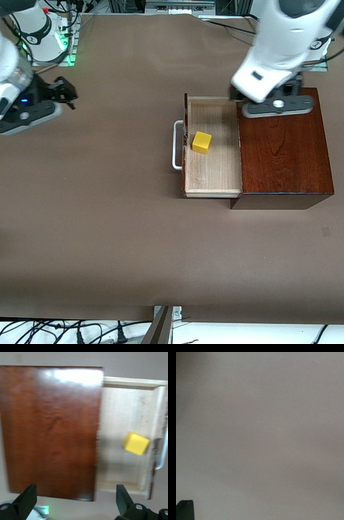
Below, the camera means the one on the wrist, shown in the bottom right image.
please estimate depth for the surface at [275, 472]
Measure in centimeters. Number only. 58.4
depth from camera for the surface at [245, 353]
Measure in centimeters. Number only. 52.1
camera to the surface at [295, 402] distance pls
Measure in centimeters. Number only. 52.7
